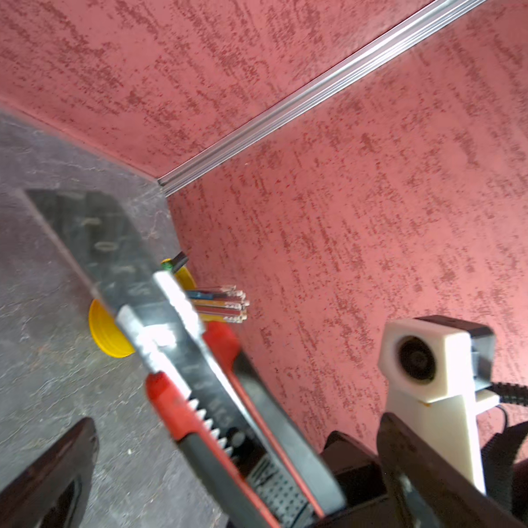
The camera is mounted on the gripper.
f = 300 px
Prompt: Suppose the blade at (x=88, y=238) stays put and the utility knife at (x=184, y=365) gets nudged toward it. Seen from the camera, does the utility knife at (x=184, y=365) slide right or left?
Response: Left.

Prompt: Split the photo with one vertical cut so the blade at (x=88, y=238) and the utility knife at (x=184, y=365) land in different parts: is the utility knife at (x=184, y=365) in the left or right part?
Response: Right.

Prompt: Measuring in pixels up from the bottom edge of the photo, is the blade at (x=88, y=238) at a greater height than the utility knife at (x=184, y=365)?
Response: Yes.

